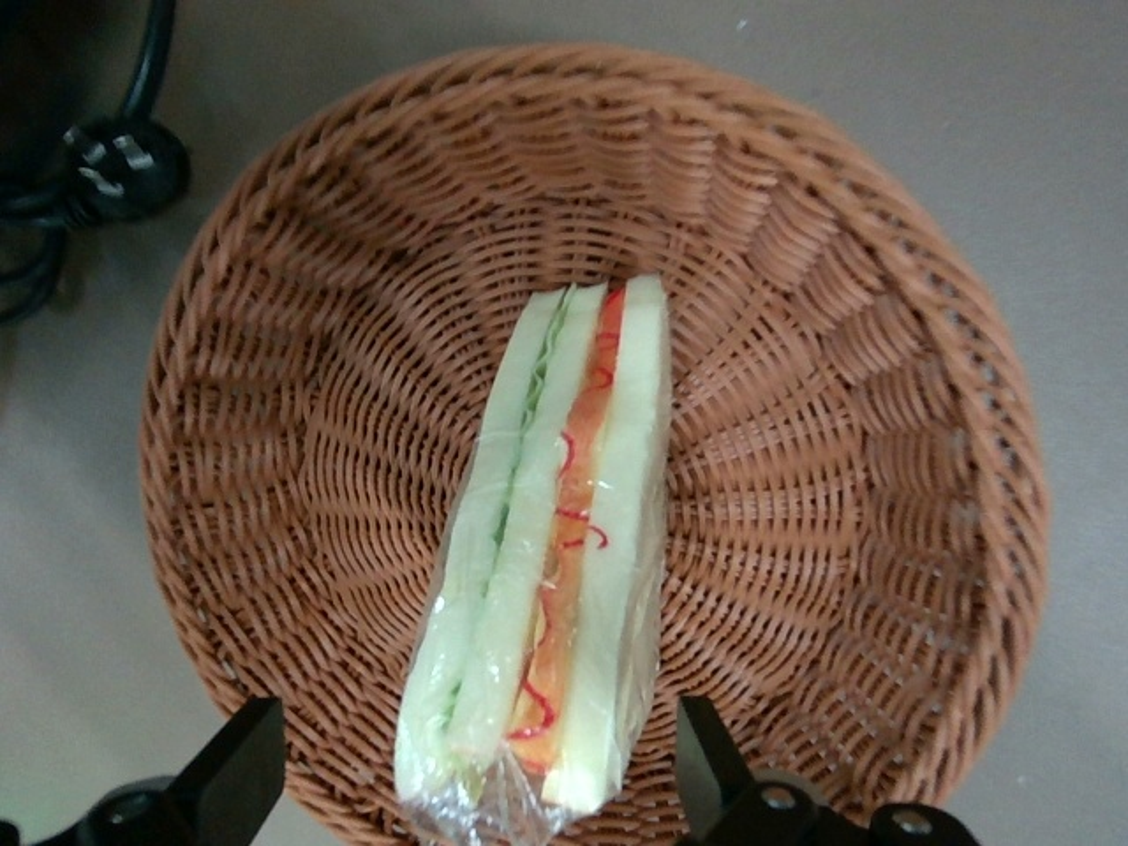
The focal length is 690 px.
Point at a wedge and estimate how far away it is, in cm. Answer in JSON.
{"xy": [478, 778], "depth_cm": 14.6}
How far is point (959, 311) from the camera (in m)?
0.183
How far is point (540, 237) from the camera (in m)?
0.234
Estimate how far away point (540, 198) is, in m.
0.229
